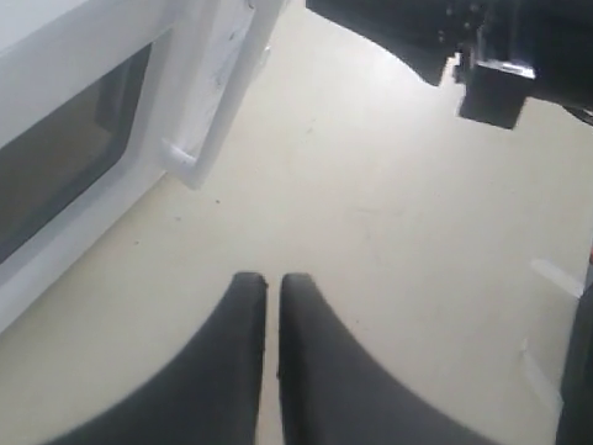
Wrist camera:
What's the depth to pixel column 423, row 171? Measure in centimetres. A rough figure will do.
59 centimetres.
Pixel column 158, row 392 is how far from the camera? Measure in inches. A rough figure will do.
3 inches.
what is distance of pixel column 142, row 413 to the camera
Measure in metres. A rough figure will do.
0.07 metres.
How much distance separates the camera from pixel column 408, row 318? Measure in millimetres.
496 millimetres.
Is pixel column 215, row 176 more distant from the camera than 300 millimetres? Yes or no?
Yes.
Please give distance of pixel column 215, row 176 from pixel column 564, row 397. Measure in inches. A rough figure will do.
13 inches.
